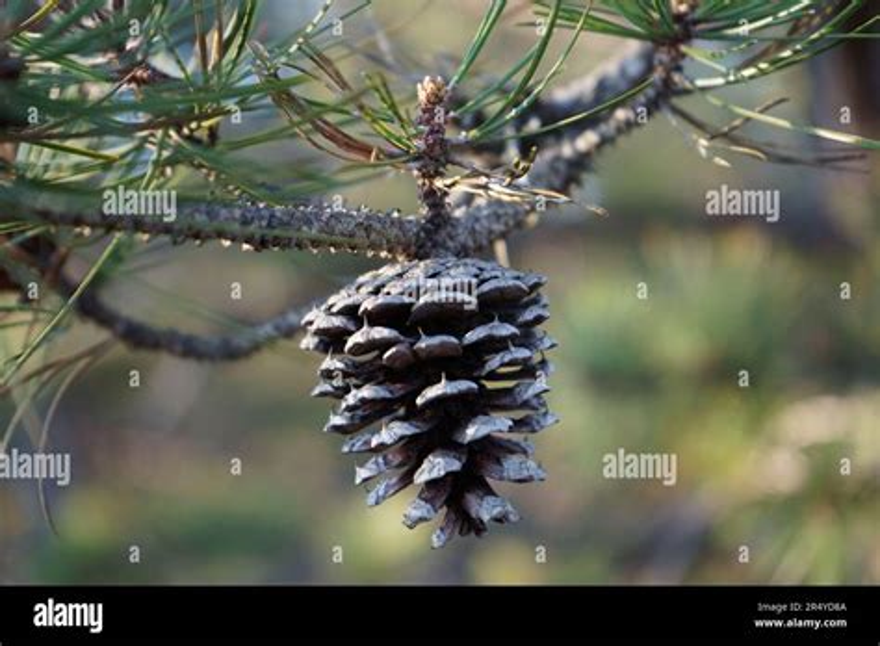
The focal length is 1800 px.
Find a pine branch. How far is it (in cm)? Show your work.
Location: (262, 227)
Opposite edges: (28, 212), (414, 231)
Apparent size = √((414 − 28)² + (231 − 212)²) = 386 px
Actual size ≈ 9.4 cm
Depth = focal length × actual size ÷ apparent size = 1800 × 9.4 ÷ 386 = 43.8 cm
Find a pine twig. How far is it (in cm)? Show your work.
Location: (184, 338)
Opposite edges: (58, 290), (294, 335)
Apparent size = √((294 − 58)² + (335 − 290)²) = 240 px
Actual size ≈ 7.9 cm
Depth = focal length × actual size ÷ apparent size = 1800 × 7.9 ÷ 240 = 59.2 cm
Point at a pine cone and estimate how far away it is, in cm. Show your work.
Location: (439, 385)
Opposite edges: (409, 262), (468, 533)
Apparent size = √((468 − 409)² + (533 − 262)²) = 277 px
Actual size ≈ 7.1 cm
Depth = focal length × actual size ÷ apparent size = 1800 × 7.1 ÷ 277 = 46.1 cm
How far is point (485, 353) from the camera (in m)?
0.46
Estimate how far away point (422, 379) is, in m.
0.46
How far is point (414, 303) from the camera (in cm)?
44.7
